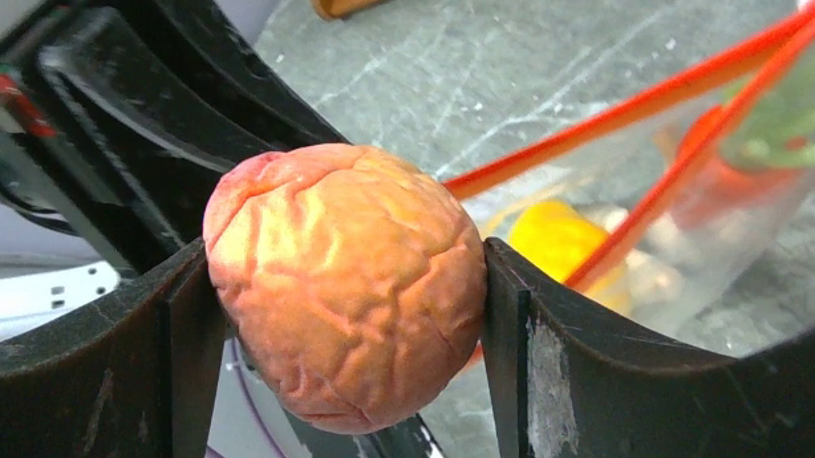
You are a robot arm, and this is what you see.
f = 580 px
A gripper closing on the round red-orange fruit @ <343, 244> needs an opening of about 0.054m.
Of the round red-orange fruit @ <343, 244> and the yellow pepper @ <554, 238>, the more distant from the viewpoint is the yellow pepper.
